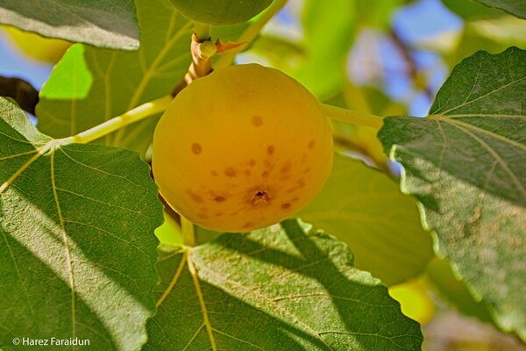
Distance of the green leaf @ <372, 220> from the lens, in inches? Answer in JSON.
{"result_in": 16.1}
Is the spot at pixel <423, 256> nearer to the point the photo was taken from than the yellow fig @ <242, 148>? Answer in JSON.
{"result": false}
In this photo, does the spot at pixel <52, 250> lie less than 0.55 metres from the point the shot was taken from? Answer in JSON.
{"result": true}
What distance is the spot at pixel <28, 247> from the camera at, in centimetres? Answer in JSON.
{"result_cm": 27.6}
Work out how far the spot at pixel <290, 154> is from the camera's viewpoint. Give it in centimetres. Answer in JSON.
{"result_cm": 27.9}
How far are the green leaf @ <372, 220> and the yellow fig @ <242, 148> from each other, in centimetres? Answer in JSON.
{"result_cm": 14.3}
